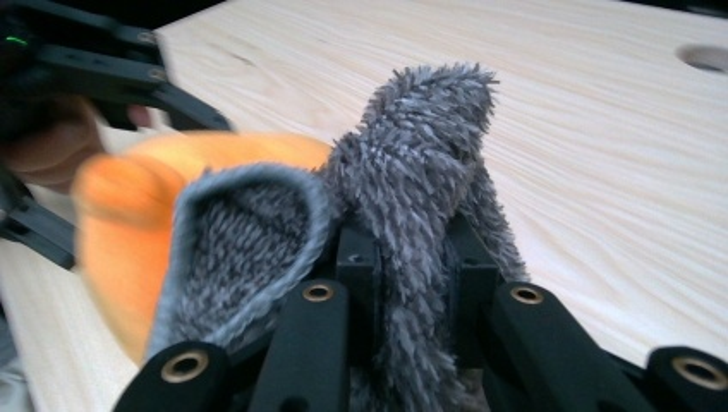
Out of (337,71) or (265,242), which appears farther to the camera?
(337,71)

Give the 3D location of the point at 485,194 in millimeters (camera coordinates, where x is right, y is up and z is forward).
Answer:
(32, 3, 98)

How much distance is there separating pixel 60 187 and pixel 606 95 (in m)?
0.395

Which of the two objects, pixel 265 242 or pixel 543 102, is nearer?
pixel 265 242

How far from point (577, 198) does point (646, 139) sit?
83 mm

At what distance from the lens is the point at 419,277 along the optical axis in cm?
7.6

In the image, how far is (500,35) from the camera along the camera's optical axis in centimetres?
38.9

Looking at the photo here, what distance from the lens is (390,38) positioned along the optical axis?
41.0cm

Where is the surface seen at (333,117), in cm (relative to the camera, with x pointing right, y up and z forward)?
(-2.5, 7.5, 32.0)

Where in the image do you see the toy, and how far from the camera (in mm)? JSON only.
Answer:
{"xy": [129, 225], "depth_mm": 118}

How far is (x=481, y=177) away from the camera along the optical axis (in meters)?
0.097

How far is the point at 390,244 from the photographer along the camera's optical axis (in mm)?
79

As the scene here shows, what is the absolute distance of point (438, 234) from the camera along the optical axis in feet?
0.266

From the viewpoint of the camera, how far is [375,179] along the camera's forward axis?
8.4 centimetres

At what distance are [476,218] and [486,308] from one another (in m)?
0.031

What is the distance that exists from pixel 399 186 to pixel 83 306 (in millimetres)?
230

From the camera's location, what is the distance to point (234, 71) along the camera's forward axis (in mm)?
397

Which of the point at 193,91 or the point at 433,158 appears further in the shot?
the point at 193,91

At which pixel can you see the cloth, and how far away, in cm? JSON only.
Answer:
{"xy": [421, 172], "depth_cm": 8.3}
